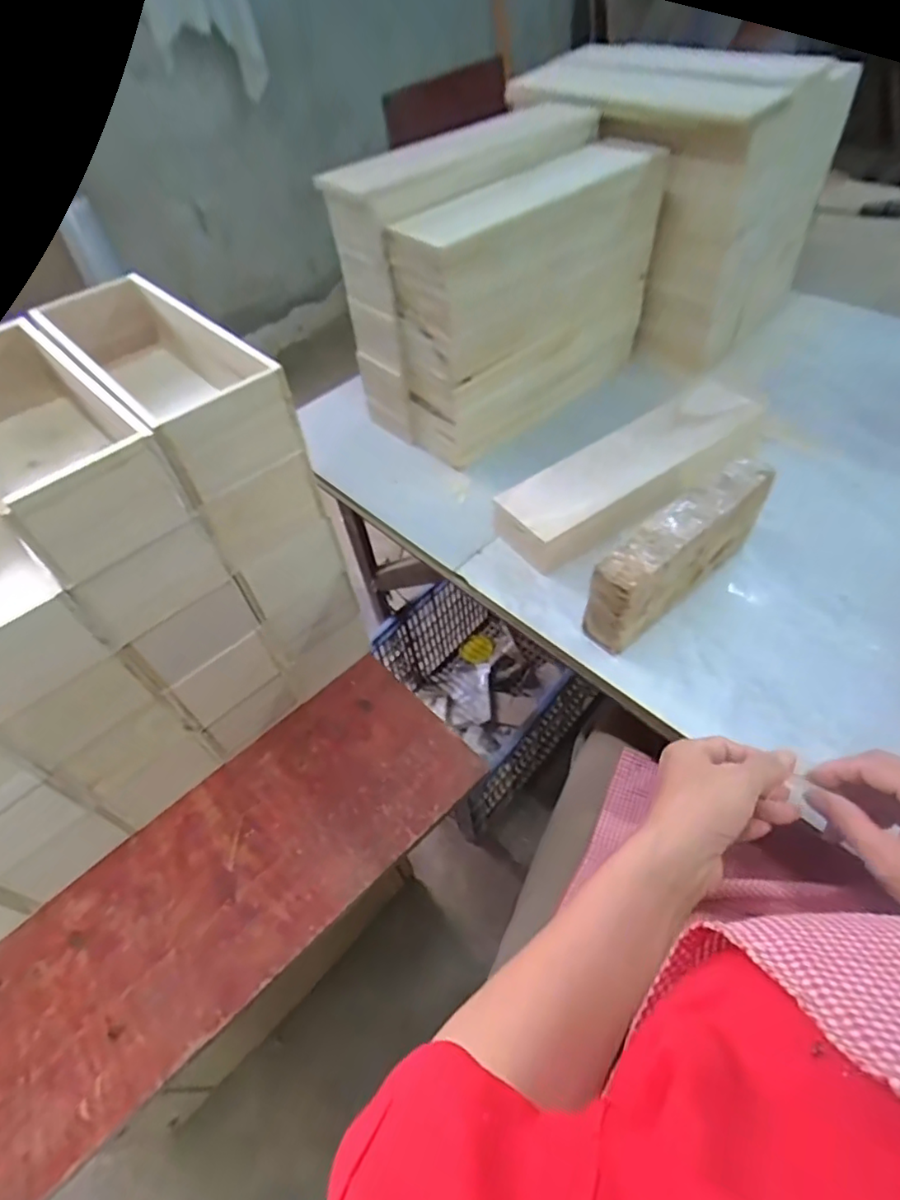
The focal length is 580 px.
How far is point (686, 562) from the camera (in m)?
0.520
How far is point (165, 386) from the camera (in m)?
0.578
